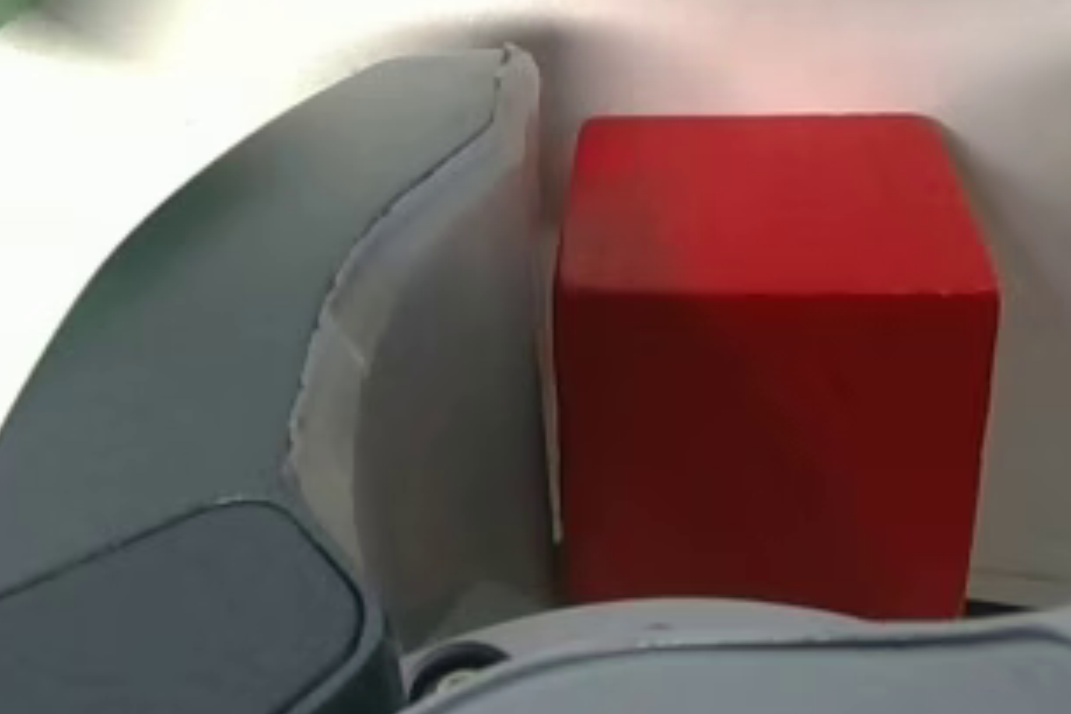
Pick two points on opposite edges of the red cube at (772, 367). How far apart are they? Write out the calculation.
Physical span ≈ 3.9 cm
Opposite edges: (554, 367), (992, 367)
Span in pixels = 992 - 554 = 438 px
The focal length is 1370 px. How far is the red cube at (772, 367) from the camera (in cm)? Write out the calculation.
Depth = focal length · physical span / span in pixels = 1370 · 3.9 / 438 = 12.2 cm
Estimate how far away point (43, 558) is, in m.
0.07
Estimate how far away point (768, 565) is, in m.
0.13
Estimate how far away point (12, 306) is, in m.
0.18
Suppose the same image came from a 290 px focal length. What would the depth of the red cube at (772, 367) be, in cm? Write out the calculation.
Depth = focal length · physical span / span in pixels = 290 · 3.9 / 438 = 2.6 cm
